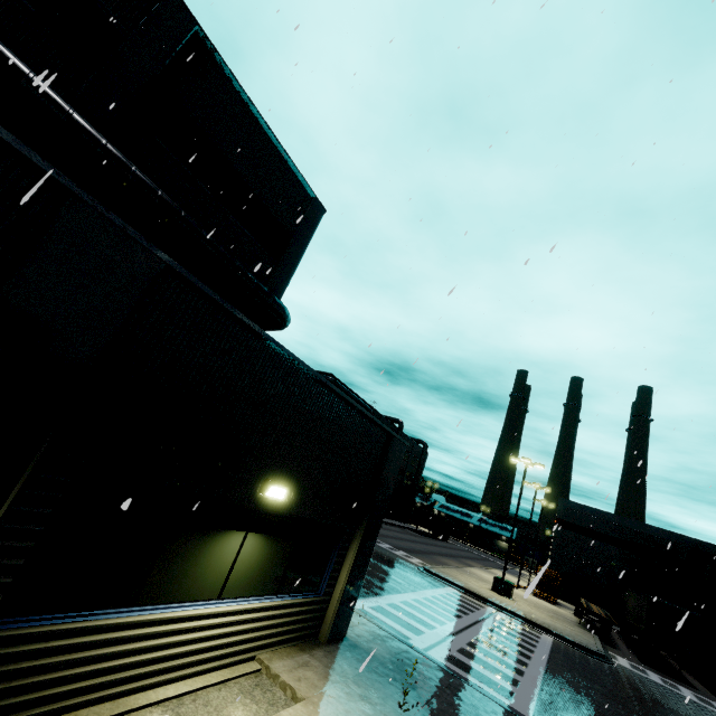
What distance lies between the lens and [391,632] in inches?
401

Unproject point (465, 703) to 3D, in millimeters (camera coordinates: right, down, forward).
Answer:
(2374, 7588, 7871)

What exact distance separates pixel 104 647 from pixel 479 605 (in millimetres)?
21899

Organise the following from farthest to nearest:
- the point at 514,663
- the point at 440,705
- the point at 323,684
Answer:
1. the point at 514,663
2. the point at 440,705
3. the point at 323,684

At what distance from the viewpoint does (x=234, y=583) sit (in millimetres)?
6074

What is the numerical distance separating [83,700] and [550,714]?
11.6 metres

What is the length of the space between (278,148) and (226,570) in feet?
51.3

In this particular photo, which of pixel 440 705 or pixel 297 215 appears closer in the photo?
pixel 440 705

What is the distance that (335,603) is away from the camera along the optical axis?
8297 mm

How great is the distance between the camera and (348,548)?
8734mm

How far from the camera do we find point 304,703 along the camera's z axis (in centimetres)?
576

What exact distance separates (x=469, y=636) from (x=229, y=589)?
12395 millimetres

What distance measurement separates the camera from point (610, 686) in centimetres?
1474

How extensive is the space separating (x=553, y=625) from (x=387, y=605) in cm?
1523

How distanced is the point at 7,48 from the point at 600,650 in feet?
110

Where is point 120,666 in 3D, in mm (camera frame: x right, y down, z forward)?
(-3012, 3904, 4535)

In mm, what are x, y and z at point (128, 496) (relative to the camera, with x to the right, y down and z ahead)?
(-2875, 1728, 4477)

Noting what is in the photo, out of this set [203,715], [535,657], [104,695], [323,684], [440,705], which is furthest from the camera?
[535,657]

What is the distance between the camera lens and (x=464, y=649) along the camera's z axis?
12211mm

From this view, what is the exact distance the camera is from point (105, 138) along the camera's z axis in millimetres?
10312

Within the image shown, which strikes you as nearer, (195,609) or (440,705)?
(195,609)

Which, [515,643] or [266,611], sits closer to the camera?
[266,611]

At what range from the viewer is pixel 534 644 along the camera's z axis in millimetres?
16578
